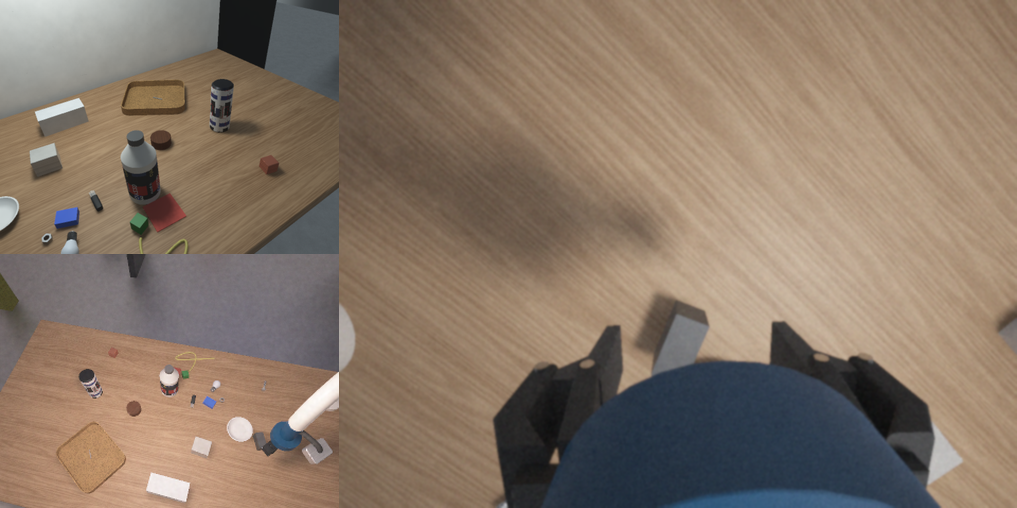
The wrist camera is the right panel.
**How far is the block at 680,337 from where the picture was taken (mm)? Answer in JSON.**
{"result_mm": 223}

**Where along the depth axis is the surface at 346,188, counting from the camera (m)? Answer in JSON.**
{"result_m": 0.234}

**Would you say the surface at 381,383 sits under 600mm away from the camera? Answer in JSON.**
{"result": true}

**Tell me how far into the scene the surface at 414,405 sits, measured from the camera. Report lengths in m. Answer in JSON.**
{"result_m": 0.266}

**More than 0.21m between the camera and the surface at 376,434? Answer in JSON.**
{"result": true}

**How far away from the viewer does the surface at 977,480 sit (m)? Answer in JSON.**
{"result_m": 0.288}

